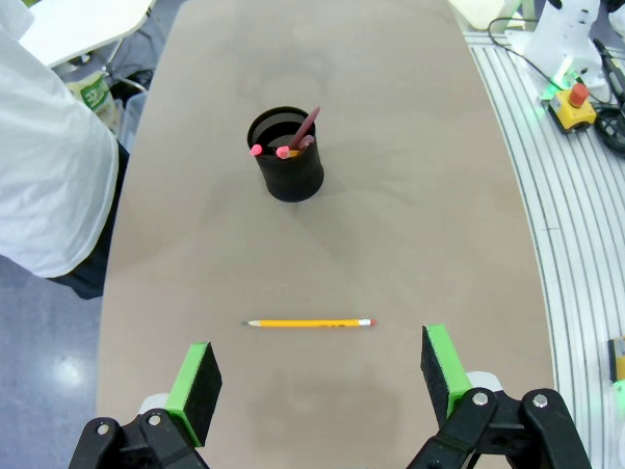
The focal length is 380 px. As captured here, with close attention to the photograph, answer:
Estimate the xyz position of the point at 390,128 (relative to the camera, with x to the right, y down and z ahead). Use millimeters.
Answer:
(116, -158, 540)

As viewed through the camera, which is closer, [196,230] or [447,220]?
[447,220]

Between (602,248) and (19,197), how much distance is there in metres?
1.00

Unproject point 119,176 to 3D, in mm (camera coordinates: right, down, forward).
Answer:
(-391, -119, 690)

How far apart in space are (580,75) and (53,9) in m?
1.63

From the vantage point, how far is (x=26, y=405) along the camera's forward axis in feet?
4.53

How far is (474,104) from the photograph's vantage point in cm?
54.0

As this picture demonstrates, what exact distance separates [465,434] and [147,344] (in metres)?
0.47

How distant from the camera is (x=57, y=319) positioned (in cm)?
153.0

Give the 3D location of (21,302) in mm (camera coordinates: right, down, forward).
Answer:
(-1582, 359, 1598)

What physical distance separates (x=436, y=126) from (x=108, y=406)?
621mm

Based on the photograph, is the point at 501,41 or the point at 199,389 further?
the point at 501,41

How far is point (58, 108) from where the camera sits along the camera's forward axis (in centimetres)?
51.1

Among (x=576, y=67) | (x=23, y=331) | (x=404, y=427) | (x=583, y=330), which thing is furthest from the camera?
(x=23, y=331)

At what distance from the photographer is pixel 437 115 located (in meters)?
0.54

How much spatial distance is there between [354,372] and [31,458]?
194.8 centimetres

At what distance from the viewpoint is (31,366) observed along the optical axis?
4.774 ft

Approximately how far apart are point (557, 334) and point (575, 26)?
608 millimetres

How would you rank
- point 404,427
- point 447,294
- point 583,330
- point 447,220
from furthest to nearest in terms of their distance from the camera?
1. point 583,330
2. point 447,220
3. point 447,294
4. point 404,427

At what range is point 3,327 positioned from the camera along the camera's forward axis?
155.7 centimetres

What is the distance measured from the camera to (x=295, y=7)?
2.254 ft

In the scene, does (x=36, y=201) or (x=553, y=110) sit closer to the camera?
(x=36, y=201)

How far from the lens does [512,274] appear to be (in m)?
0.43
